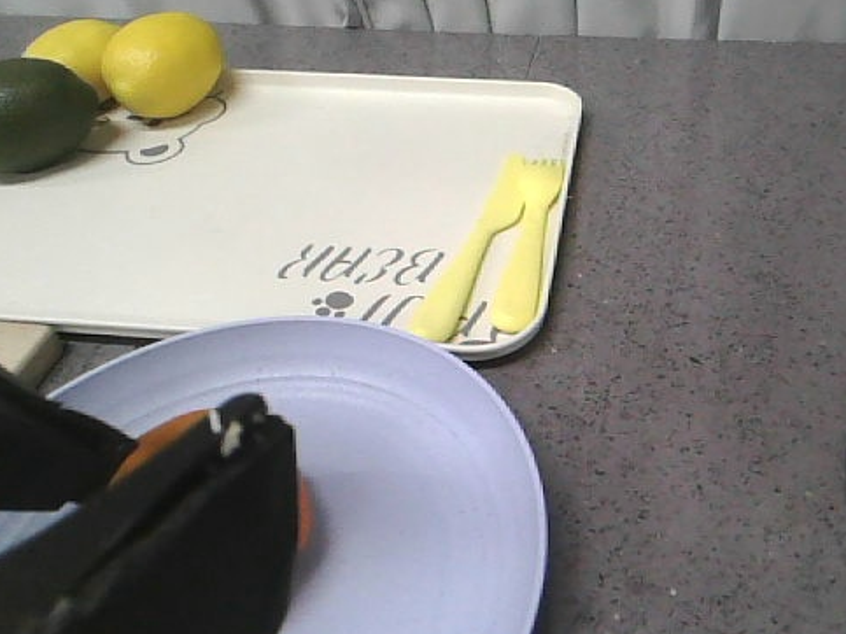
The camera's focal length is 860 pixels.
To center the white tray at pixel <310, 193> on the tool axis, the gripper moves 0.147 m left and 0.099 m down.
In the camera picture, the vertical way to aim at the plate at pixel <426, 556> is down.
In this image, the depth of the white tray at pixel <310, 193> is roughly 0.516 m.
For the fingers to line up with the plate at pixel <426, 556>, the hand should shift 0.049 m left.
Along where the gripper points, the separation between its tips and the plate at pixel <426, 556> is 0.157 m.
